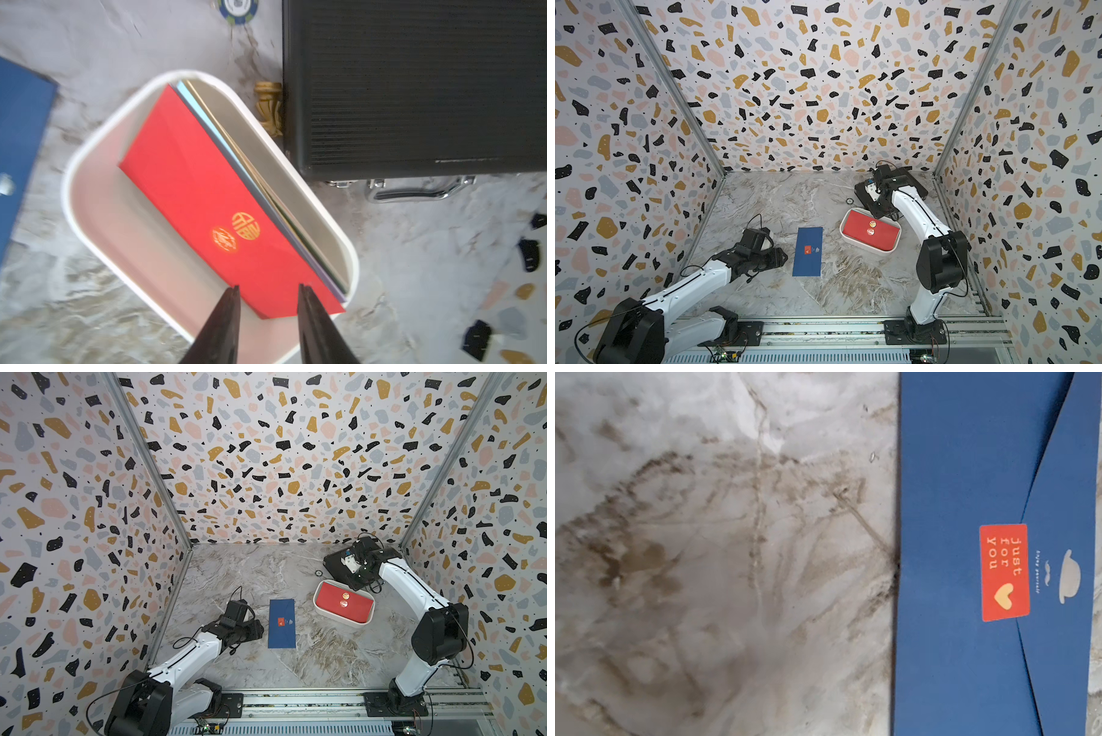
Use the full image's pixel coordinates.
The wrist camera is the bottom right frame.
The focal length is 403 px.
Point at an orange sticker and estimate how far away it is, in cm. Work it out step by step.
Pixel: (1003, 573)
Edge pixels: (1003, 525), (1006, 617)
Apparent size = √((1006 - 1003)² + (617 - 525)²) = 92 px
Actual size ≈ 3.7 cm
Distance = focal length · actual size / apparent size = 403 · 3.7 / 92 = 16.2 cm
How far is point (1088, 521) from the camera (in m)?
0.190
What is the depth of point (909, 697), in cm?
15.3
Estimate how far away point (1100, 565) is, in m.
0.196
